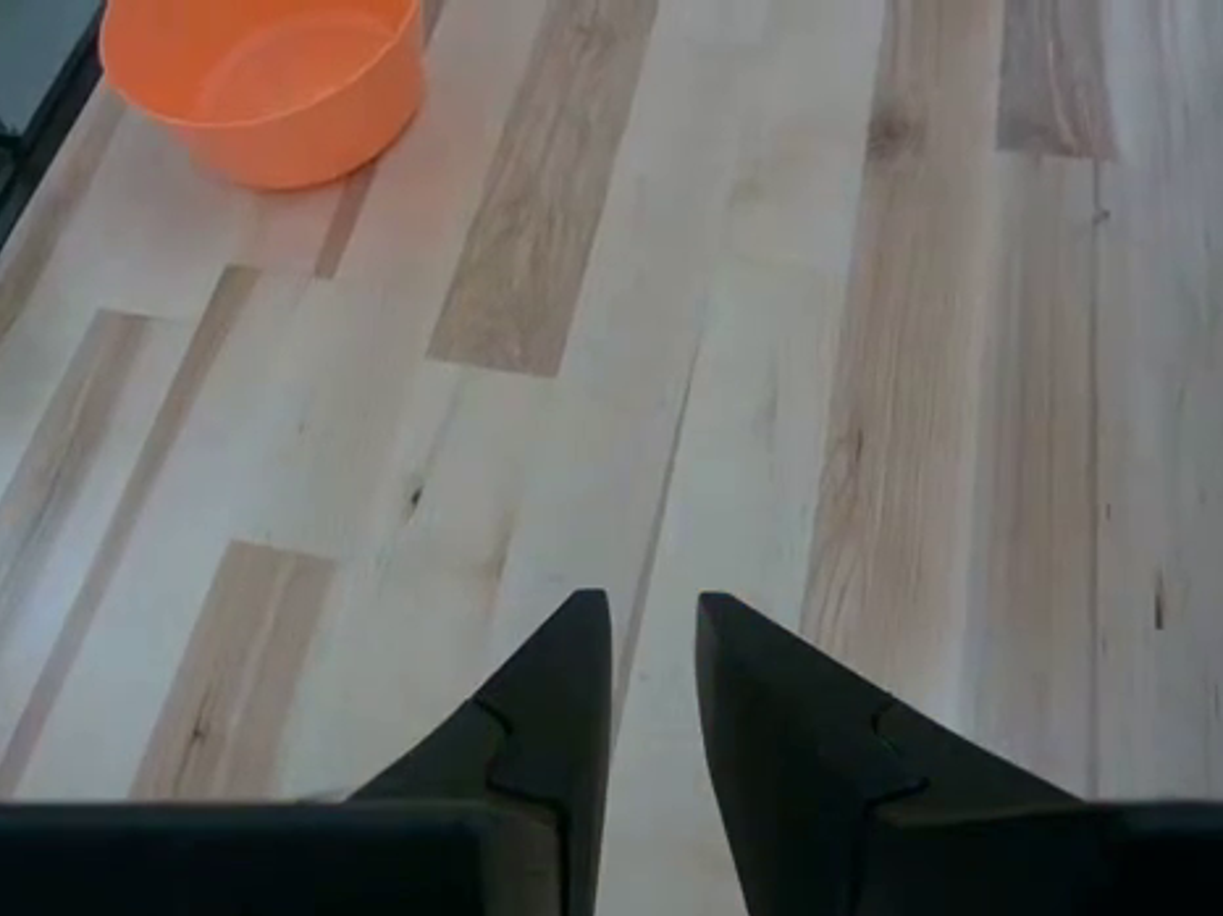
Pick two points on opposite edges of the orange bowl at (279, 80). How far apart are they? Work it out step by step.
Real span ≈ 10.6 cm
Opposite edges: (122, 94), (421, 94)
Span in pixels = 421 - 122 = 299 px
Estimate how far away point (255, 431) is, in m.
0.284
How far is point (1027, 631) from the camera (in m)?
0.230
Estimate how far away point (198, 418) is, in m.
0.289
